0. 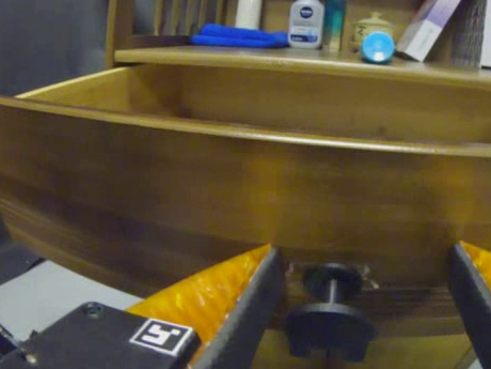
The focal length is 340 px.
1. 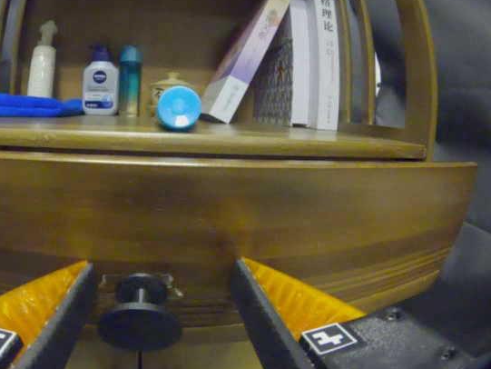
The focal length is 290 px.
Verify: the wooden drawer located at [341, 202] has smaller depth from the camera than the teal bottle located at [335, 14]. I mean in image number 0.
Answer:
yes
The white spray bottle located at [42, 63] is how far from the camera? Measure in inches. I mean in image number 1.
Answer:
14.1 inches
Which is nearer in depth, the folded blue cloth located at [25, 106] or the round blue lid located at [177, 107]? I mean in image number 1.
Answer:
the round blue lid
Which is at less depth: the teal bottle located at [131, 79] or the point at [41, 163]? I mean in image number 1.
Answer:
the point at [41, 163]
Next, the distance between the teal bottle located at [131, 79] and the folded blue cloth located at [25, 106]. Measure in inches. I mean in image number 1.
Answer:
7.6 inches
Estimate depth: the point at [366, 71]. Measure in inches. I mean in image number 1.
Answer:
12.8 inches
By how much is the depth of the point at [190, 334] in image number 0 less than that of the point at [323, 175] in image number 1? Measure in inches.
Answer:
2.6 inches
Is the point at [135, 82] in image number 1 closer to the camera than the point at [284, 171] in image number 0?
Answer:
no
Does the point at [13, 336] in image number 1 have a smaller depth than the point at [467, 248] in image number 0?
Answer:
yes
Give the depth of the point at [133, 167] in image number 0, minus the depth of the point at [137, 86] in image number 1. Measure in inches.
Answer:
-11.3 inches
